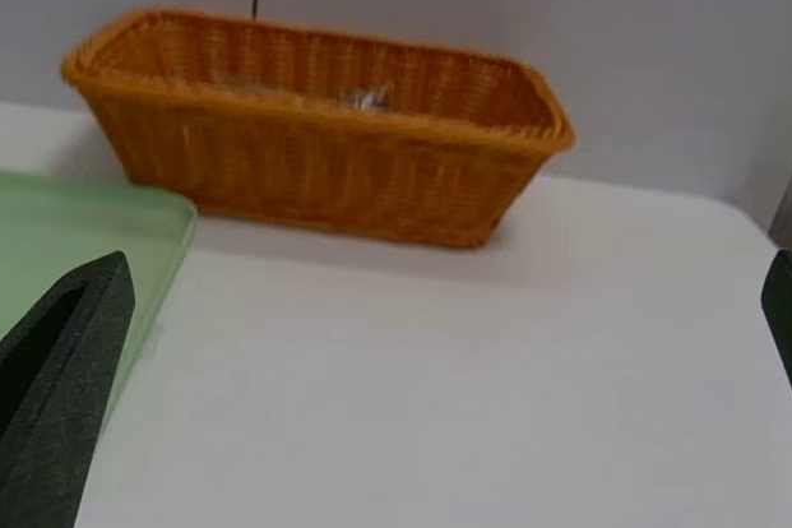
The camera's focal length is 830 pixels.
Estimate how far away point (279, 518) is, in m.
0.30
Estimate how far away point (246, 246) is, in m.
0.48
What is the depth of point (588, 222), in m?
0.59
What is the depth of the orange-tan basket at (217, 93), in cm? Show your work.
Actual size ≈ 25.6 cm
Opposite edges: (82, 95), (544, 161)
Size in pixels = √((544 - 82)² + (161 - 95)²) = 467 px
Distance = focal length × actual size / size in pixels = 830 × 25.6 / 467 = 45.5 cm
